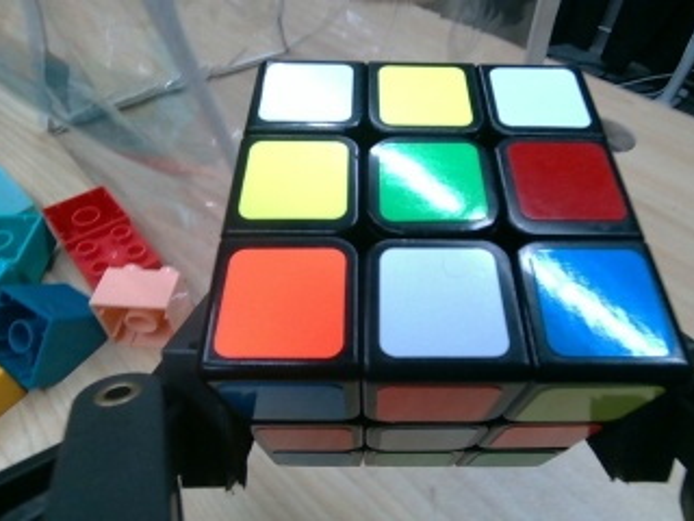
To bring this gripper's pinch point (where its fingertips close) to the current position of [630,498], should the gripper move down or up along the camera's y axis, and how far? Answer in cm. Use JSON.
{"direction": "down", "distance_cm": 8.5}

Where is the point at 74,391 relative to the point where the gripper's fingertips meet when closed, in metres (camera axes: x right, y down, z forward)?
(-0.127, 0.048, 0.088)

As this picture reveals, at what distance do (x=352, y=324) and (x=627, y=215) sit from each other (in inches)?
1.80

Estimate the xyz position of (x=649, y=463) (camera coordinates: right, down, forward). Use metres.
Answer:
(0.049, 0.033, 0.074)

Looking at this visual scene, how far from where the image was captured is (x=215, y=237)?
26.2cm

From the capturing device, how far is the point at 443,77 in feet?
0.289

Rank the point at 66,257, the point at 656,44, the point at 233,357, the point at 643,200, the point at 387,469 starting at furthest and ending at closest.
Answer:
the point at 656,44 → the point at 643,200 → the point at 66,257 → the point at 387,469 → the point at 233,357

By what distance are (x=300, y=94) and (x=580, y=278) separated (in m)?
0.057

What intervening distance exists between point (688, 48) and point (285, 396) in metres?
1.925

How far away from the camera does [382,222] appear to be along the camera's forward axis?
7.2cm

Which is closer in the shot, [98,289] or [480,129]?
[480,129]

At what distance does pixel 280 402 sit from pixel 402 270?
0.084 ft

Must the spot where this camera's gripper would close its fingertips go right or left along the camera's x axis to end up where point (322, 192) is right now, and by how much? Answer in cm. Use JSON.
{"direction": "left", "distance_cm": 1.8}

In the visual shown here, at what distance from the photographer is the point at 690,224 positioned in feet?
0.932

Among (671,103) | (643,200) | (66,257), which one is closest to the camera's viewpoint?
(66,257)

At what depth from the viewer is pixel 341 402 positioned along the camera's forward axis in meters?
0.068

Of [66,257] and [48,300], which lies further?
[66,257]

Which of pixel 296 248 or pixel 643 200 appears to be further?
pixel 643 200

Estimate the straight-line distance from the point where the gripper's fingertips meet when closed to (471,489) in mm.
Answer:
109

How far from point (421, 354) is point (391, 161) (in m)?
0.033

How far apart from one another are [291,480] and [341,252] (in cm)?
13.9

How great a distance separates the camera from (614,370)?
0.194ft

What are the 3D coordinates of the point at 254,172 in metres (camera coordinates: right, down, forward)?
(-0.015, -0.014, 0.077)

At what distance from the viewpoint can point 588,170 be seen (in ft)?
0.246

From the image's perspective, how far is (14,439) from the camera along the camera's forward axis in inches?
7.32

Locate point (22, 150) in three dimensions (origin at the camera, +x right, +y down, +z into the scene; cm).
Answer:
(-20.8, -7.1, 31.2)

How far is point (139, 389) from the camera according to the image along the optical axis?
0.067 metres
